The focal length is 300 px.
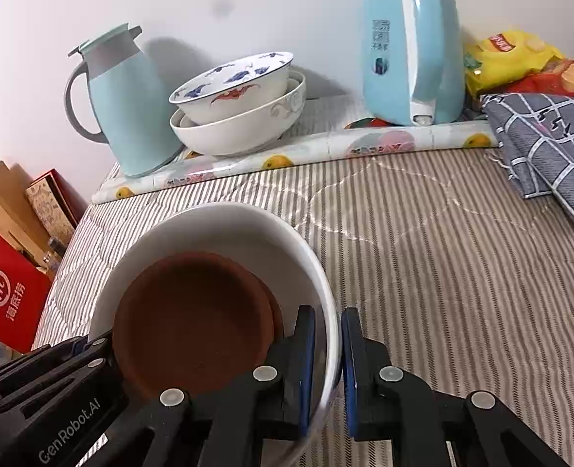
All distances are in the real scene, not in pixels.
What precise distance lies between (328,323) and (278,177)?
28.3 cm

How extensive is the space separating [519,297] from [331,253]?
0.18 m

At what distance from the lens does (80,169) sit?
62.2 cm

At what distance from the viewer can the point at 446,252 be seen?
0.24m

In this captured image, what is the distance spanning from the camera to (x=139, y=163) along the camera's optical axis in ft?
1.43

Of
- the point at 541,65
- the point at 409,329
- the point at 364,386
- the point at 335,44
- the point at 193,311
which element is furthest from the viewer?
the point at 335,44

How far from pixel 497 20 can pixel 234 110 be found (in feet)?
1.53

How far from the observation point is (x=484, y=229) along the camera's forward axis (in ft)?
0.79

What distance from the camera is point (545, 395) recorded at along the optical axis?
135 millimetres

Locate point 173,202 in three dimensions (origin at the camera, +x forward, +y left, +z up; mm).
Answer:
(384, 154, 42)

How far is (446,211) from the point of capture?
268 millimetres

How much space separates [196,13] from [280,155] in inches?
11.90

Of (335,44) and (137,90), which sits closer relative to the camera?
(137,90)

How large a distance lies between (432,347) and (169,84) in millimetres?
559

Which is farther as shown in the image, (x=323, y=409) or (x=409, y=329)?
(x=409, y=329)

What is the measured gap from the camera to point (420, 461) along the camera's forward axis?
4.3 cm

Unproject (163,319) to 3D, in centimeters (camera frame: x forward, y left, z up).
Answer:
(12.5, 5.7, -3.8)

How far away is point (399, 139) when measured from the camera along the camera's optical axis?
316 mm

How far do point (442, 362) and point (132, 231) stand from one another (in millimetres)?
388

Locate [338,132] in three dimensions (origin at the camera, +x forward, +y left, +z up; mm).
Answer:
(355, -62, 126)

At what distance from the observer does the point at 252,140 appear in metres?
0.35

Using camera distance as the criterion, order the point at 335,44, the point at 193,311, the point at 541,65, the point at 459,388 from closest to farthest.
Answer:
the point at 193,311, the point at 459,388, the point at 541,65, the point at 335,44

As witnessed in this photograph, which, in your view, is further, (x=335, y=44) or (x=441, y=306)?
(x=335, y=44)
